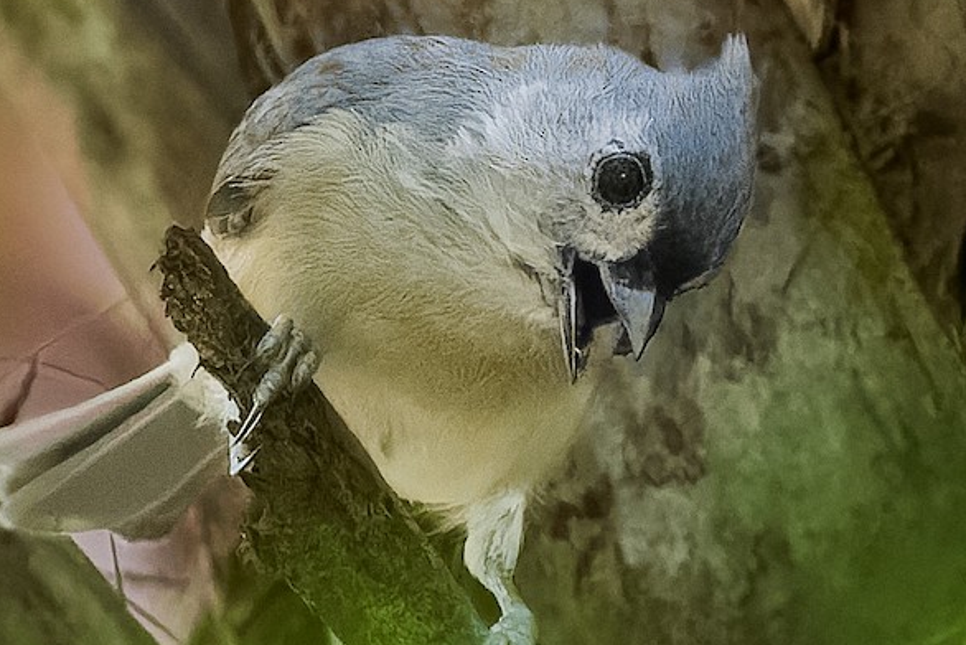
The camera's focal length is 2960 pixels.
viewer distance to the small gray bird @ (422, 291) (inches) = 13.9
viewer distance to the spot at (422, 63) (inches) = 14.0
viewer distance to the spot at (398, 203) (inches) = 14.0
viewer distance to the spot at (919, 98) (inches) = 14.2
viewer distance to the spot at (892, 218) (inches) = 14.2
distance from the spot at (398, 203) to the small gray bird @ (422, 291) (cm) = 1.2
